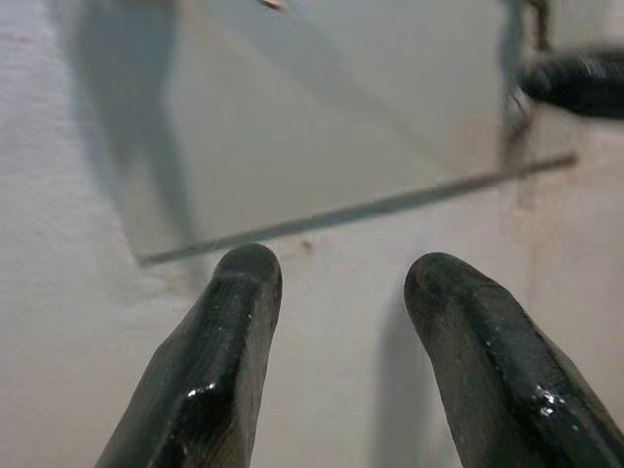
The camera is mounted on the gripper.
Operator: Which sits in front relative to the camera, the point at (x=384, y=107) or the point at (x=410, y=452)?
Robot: point at (x=384, y=107)
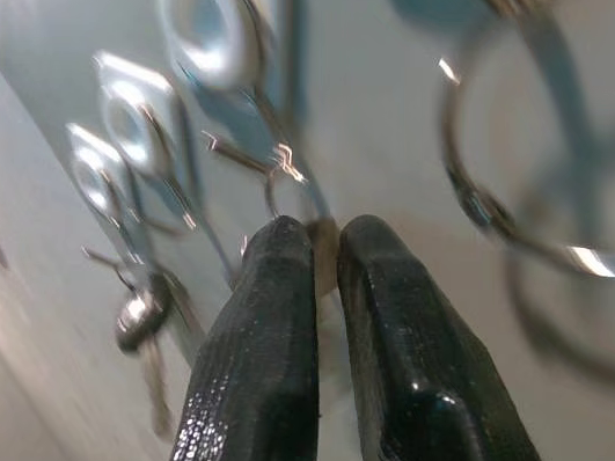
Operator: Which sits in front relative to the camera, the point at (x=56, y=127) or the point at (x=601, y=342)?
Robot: point at (x=601, y=342)
